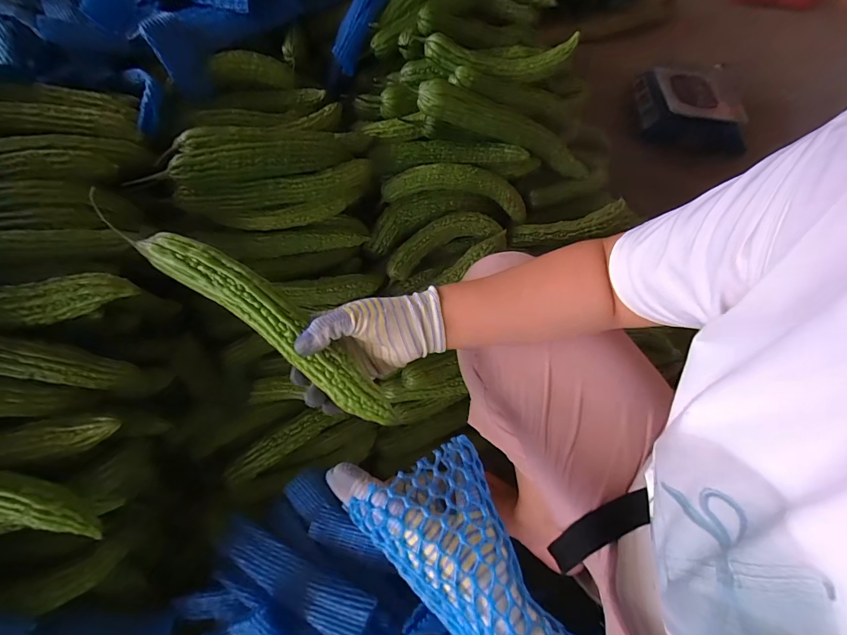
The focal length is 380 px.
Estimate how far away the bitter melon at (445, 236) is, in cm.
63.1
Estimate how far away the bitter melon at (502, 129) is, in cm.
60.2
